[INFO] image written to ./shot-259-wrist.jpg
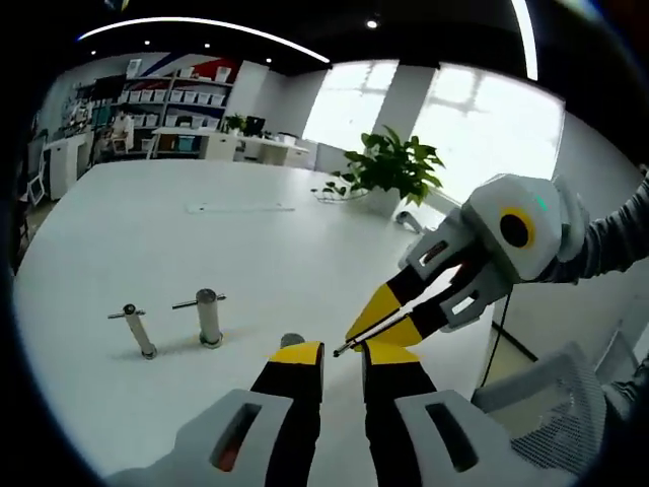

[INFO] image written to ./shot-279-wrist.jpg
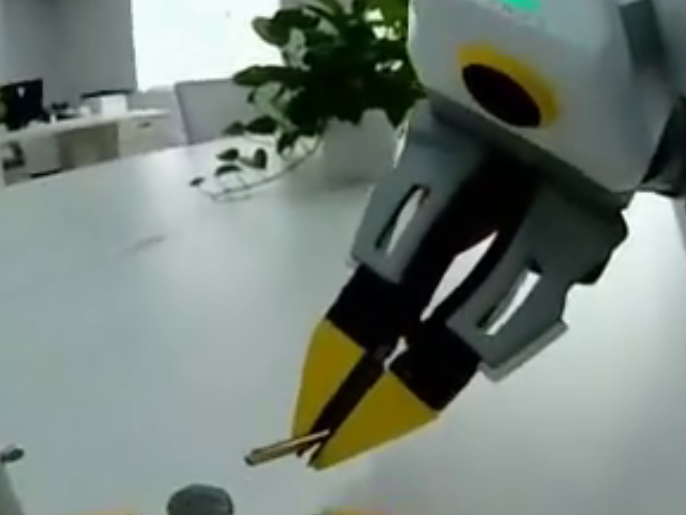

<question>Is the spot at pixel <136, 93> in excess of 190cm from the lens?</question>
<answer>yes</answer>
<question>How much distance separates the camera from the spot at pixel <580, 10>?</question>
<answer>approx. 9cm</answer>
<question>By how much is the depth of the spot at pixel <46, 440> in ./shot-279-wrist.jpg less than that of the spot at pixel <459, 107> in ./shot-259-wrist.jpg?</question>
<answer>168cm</answer>
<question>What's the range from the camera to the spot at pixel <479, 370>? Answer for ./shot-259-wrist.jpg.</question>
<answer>approx. 25cm</answer>
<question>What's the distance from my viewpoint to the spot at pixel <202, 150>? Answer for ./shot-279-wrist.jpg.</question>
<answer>approx. 123cm</answer>
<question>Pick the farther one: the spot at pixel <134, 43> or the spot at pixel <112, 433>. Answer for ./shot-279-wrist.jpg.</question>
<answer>the spot at pixel <134, 43></answer>
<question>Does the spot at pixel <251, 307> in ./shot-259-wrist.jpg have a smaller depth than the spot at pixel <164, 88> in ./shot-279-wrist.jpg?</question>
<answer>yes</answer>
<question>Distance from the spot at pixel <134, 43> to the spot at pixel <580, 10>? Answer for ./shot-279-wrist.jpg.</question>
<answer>approx. 454cm</answer>
